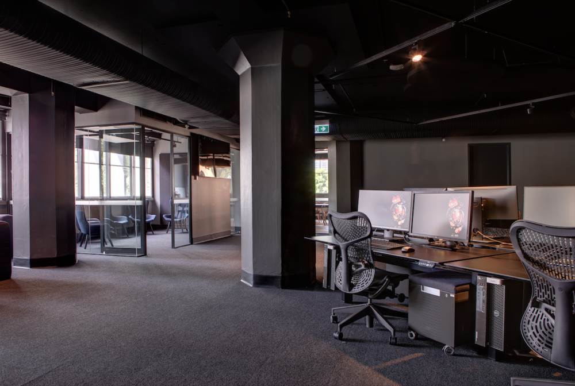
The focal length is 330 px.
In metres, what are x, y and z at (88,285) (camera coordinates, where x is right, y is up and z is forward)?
(-2.78, -1.29, 4.57)

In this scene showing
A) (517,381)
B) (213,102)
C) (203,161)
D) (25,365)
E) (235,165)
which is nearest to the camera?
(517,381)

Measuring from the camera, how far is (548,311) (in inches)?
70.1

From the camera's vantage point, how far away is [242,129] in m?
4.72

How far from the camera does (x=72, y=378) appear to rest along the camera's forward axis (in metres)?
2.28

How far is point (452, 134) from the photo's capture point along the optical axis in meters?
7.84

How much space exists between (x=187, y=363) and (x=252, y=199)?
2400 mm

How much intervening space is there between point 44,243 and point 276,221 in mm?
4230

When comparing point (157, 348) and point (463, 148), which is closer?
point (157, 348)

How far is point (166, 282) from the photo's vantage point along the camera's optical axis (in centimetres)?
471

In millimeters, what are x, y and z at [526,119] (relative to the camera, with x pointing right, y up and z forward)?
(5284, 1618, 7195)

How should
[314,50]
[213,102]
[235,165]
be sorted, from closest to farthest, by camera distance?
[314,50] → [213,102] → [235,165]

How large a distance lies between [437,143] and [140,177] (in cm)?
767

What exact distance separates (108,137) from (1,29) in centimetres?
428

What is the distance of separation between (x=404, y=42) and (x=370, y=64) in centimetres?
145

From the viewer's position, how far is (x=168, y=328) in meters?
3.12

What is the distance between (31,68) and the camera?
12.2ft

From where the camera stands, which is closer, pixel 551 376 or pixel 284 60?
pixel 551 376

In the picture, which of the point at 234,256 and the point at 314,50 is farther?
the point at 234,256

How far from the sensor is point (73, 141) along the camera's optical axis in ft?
19.5

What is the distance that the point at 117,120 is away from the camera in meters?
6.67

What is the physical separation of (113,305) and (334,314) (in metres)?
2.52

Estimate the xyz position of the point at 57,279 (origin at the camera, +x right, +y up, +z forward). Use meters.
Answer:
(-3.42, -1.29, 4.86)
